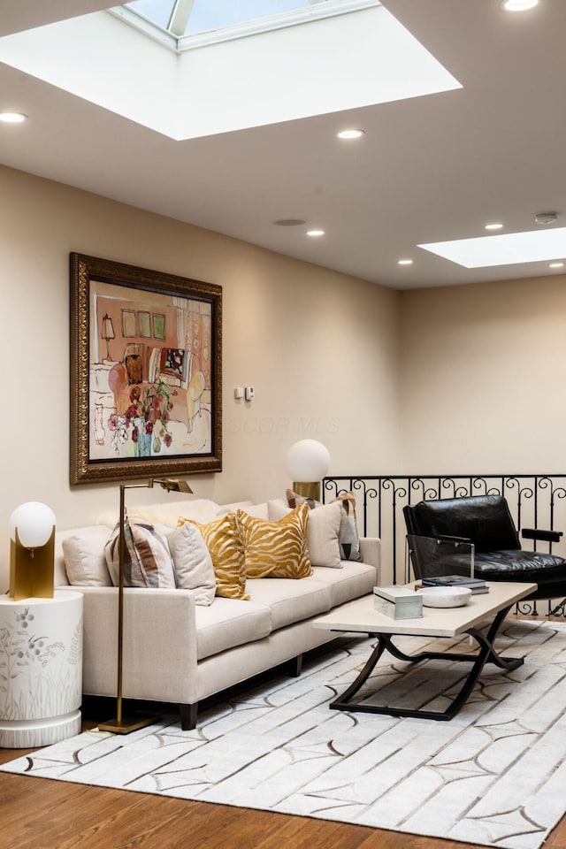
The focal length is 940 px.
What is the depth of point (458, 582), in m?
5.094
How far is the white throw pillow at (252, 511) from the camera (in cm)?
623.4
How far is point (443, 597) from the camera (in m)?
4.648
